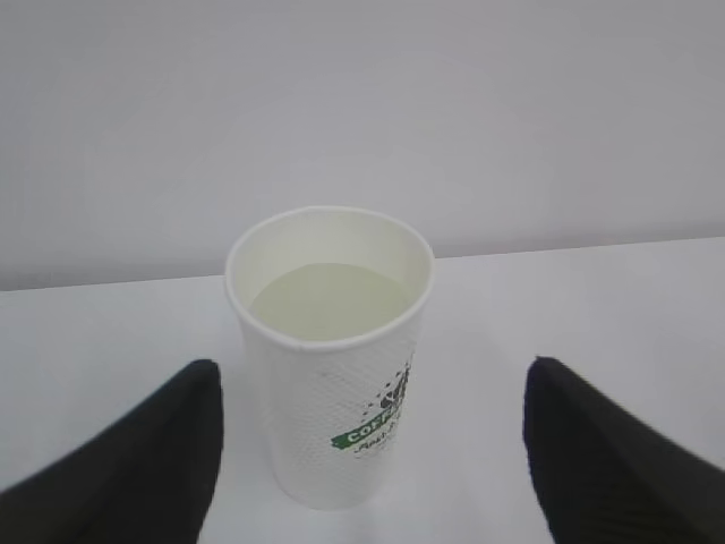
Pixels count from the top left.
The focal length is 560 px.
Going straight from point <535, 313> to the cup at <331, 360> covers 22.8 centimetres.
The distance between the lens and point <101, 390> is 30.8 centimetres.
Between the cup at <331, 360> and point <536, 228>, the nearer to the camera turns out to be the cup at <331, 360>.
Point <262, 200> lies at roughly 38.9 centimetres from the camera.
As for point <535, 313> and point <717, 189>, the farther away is point <717, 189>.
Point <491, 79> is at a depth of 36.4 centimetres.
